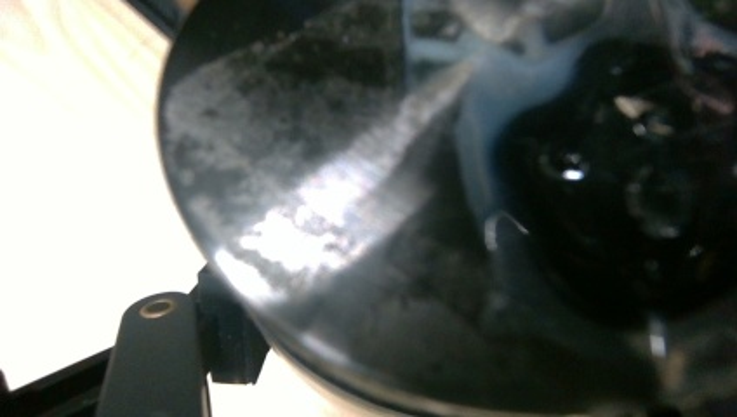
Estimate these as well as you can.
Along the camera's viewing axis, point (x=119, y=30) is 29.6 centimeters out.
The distance from the camera to point (x=66, y=178) is 27.3 centimeters.
The camera is separated from point (x=226, y=400) by 24.0 centimeters.
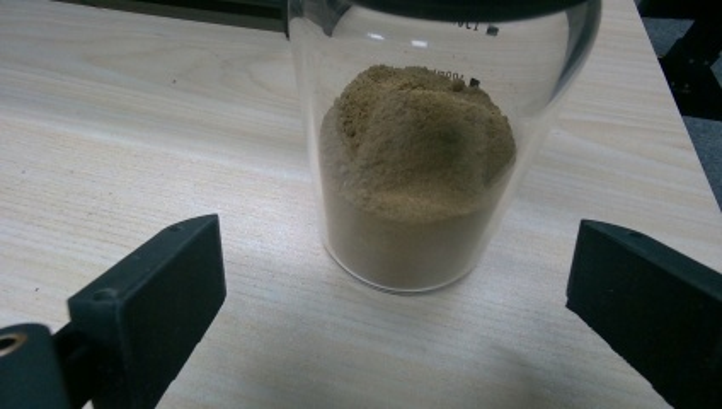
Along the camera's viewing axis, point (x=450, y=280) is 15.5 centimeters out.
The distance from the camera to point (x=298, y=253) is 17.1 centimeters.
The camera is separated from point (x=537, y=247) by 17.5 centimeters.
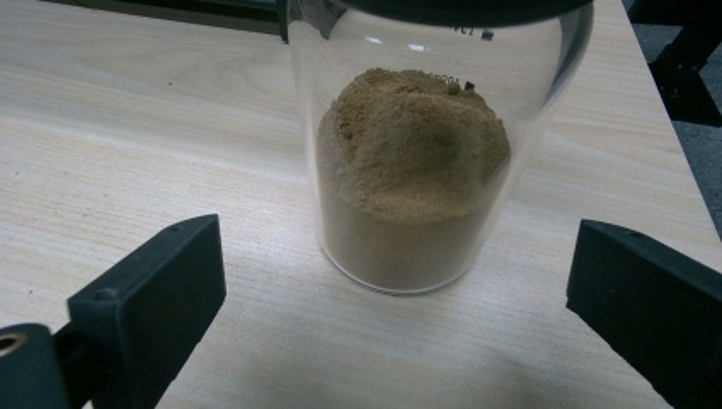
Along the camera's viewing axis, point (x=394, y=297) is 15.9 centimeters out.
The distance from the camera to point (x=464, y=179) is 10.4 centimeters.
The camera is separated from point (x=85, y=82) by 25.8 centimeters.
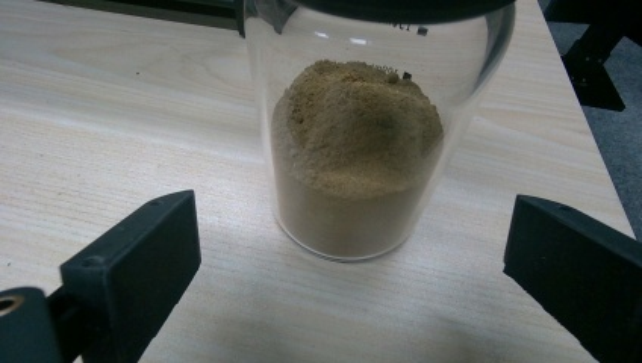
Along the camera's viewing axis, point (x=180, y=147) is 20.5 centimeters out.
The distance from the camera to point (x=430, y=265) is 16.0 centimeters.
The camera is separated from point (x=43, y=96) by 23.2 centimeters.
